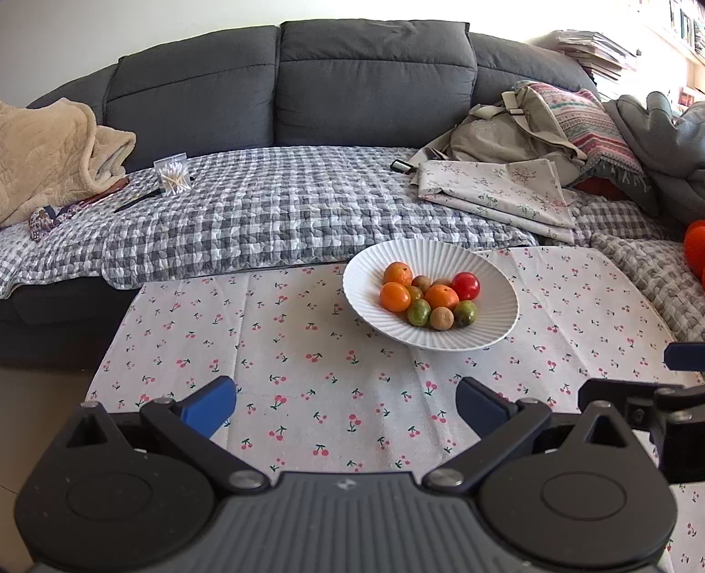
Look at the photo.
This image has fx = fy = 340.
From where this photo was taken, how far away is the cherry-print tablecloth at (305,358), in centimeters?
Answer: 36.6 centimeters from the camera.
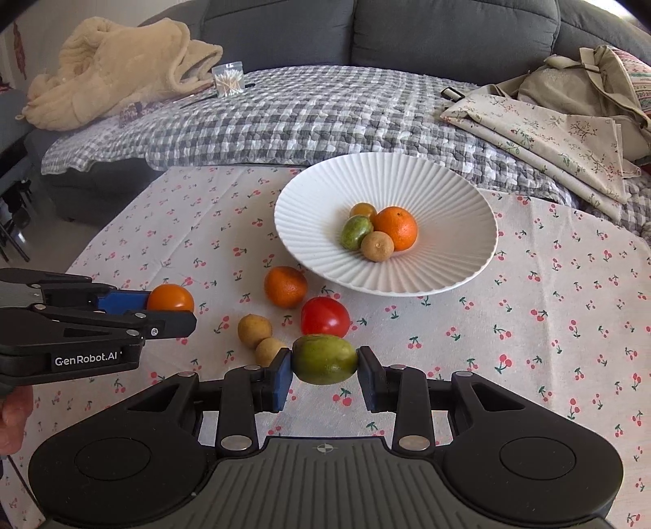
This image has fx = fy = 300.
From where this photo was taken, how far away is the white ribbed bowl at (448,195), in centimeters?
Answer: 30.6 centimeters from the camera.
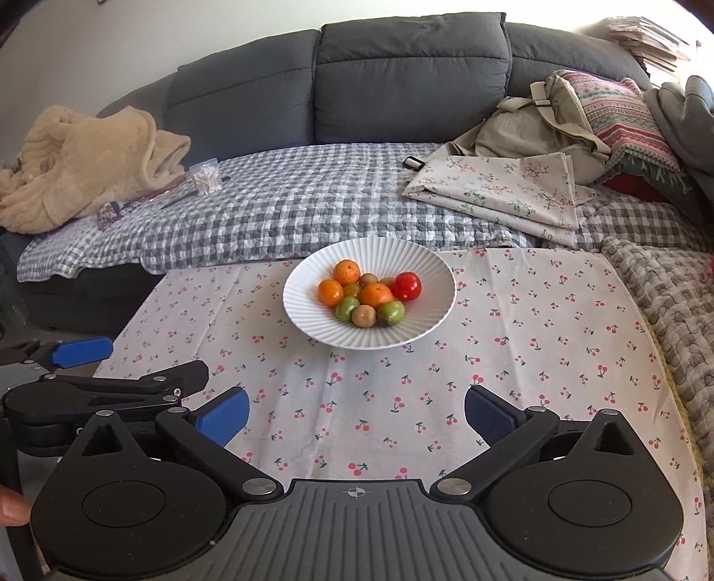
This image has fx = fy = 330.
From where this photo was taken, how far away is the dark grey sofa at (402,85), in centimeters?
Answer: 78.2 centimeters from the camera.
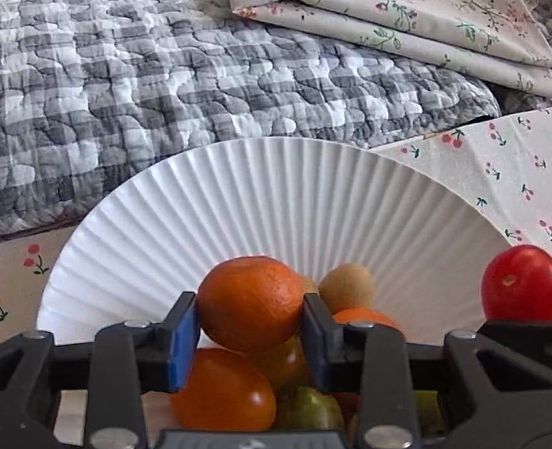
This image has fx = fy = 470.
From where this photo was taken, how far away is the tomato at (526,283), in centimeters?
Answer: 14.8 centimeters from the camera.
